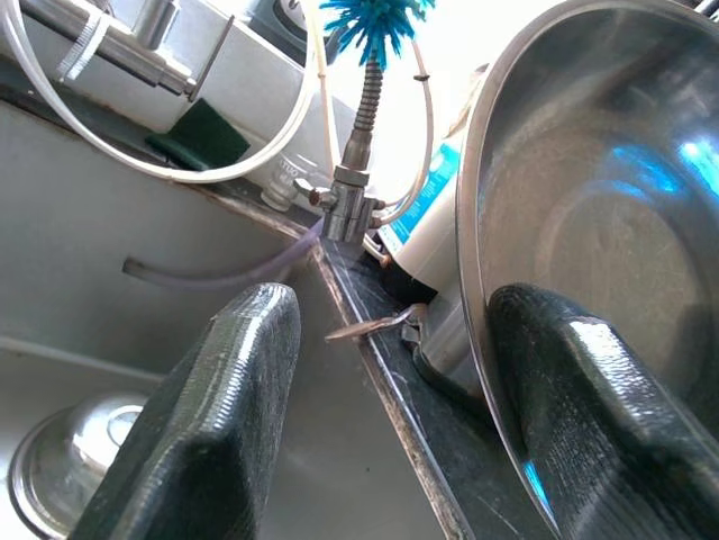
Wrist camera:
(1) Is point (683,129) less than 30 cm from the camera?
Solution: Yes
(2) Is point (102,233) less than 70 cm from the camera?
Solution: Yes
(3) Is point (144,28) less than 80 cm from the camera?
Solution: Yes
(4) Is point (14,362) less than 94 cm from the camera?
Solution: Yes
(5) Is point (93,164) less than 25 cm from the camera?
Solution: No
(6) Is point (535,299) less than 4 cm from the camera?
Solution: No
